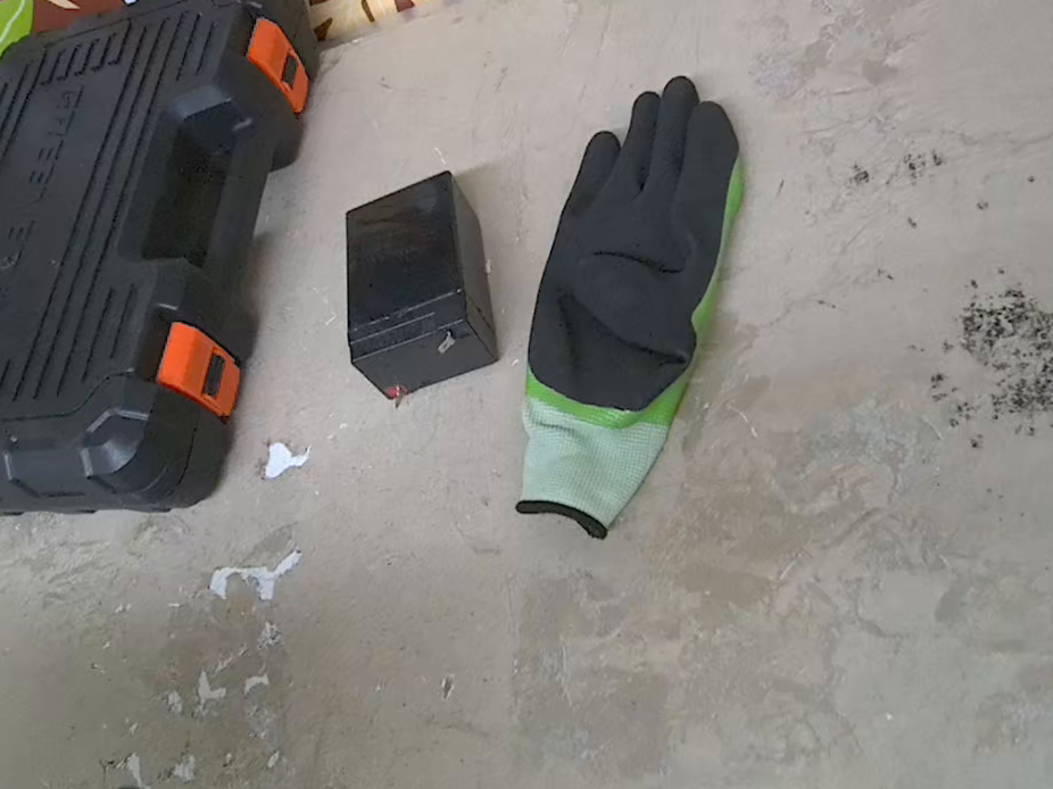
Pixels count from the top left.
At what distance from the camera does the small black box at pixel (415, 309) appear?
Roughly 40 cm from the viewpoint.
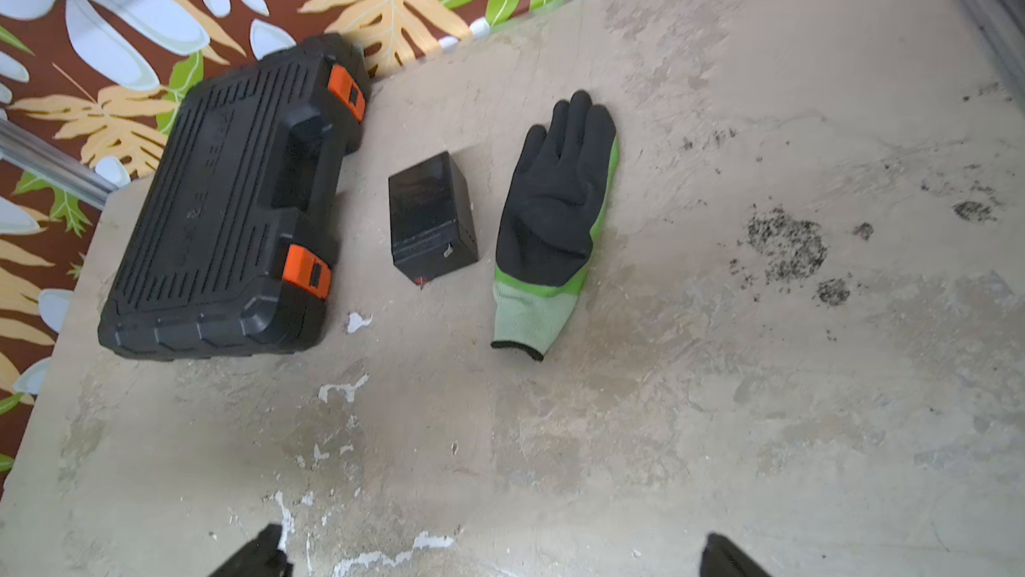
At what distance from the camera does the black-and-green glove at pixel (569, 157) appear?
Roughly 39 cm from the viewpoint.
